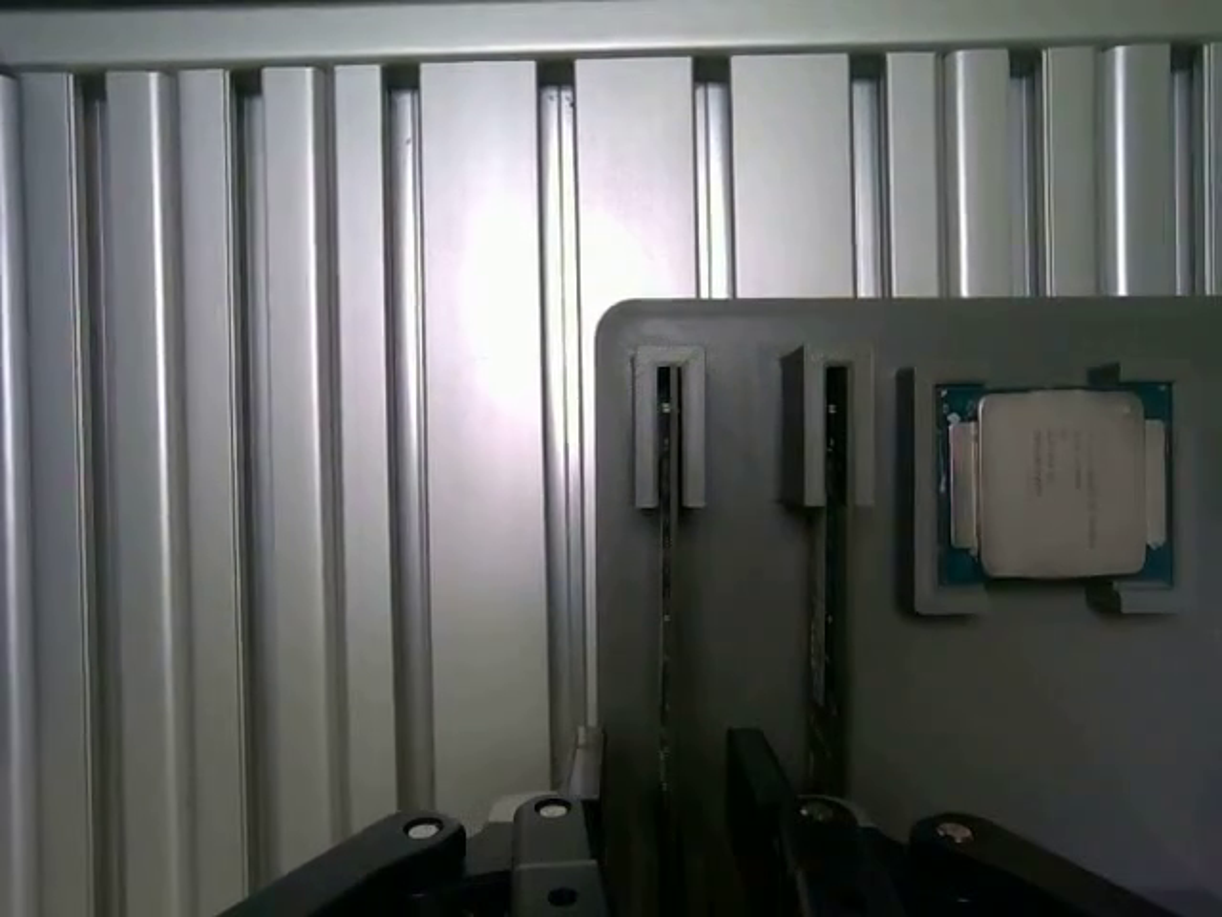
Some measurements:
Q1. In a mirror-image copy of this photo, is the ram to the right or left of the square silver processor?
A1. Right

Q2. Shifting the square silver processor which way, left or right in the camera view, would widen the horizontal gap between it and the ram?
A2. Right

